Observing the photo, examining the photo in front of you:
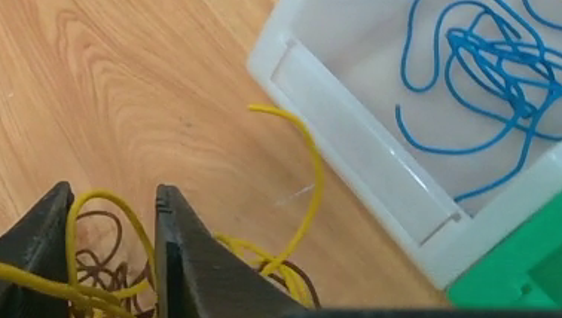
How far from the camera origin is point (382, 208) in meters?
0.254

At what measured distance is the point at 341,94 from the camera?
259mm

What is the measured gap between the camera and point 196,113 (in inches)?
12.30

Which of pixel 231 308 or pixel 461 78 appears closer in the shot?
pixel 231 308

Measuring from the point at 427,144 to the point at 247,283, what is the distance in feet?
0.698

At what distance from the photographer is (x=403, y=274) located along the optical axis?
0.910 feet

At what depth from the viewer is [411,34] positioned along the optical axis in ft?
1.018

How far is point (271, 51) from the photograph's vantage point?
0.272 metres

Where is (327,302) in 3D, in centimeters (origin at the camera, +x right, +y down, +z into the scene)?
(1.8, 5.8, 27.6)

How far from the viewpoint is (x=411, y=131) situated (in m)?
0.294

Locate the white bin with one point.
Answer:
(351,83)

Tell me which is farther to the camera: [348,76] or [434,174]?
[348,76]

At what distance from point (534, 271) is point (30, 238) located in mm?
174

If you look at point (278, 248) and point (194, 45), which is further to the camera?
point (194, 45)

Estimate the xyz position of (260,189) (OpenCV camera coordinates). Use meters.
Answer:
(-0.010, 0.014, 0.296)

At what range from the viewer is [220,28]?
0.328 meters

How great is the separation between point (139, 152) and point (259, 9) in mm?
96

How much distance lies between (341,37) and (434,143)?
6.1 centimetres
